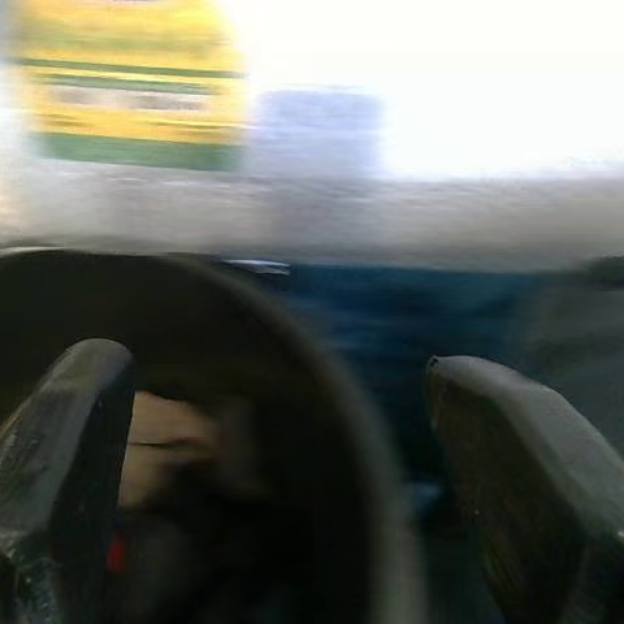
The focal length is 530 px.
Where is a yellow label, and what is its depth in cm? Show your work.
Location: (130, 81)
Endpoints: (21, 84), (242, 84)
Size in pixels = 242 - 21 = 221 px
Real size ≈ 8.8 cm
Depth = focal length * real size / size in pixels = 530 * 8.8 / 221 = 21.1 cm
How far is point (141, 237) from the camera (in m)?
0.284
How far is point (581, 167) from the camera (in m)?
0.239
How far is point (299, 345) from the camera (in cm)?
26.9
